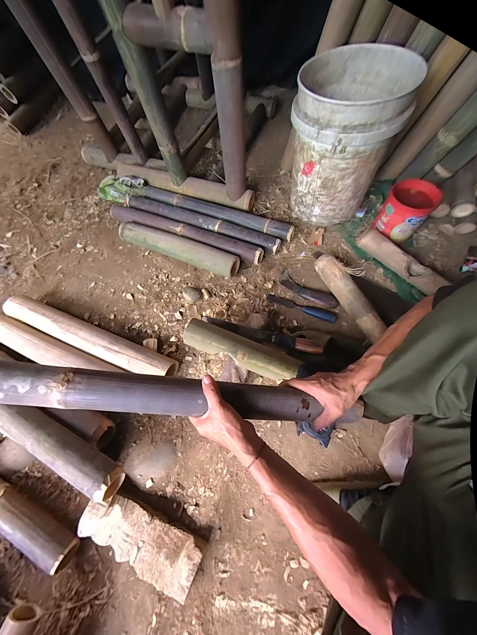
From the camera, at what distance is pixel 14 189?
3.528 ft

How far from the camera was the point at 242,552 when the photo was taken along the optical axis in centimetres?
50.8

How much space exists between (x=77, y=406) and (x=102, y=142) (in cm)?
113.6

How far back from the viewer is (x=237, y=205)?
2.801ft

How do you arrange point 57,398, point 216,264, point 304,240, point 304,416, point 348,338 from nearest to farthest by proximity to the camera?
point 57,398
point 304,416
point 348,338
point 216,264
point 304,240

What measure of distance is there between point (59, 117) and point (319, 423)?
2.01 metres

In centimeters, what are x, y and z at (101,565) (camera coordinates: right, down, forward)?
(-32.1, 58.3, 51.3)

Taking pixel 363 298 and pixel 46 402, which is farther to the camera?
pixel 363 298

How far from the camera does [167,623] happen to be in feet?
1.54

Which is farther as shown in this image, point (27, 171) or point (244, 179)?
point (27, 171)

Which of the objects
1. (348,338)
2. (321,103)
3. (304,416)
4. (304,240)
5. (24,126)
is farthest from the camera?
(24,126)

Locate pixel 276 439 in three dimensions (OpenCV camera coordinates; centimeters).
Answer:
(10.2, 33.0, 58.8)

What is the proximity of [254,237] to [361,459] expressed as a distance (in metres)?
0.74

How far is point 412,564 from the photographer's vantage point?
0.971 ft

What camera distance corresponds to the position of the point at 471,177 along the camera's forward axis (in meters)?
0.77

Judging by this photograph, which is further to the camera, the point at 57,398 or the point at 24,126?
the point at 24,126

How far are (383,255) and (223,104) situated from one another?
0.65 metres

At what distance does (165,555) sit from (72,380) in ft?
1.54

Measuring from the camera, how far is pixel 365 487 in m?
0.53

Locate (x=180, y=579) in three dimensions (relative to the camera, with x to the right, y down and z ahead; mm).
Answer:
(-121, 549, 457)

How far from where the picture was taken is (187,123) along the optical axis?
3.780 ft

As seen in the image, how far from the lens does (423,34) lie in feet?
1.85

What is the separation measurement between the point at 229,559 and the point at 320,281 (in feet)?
2.62
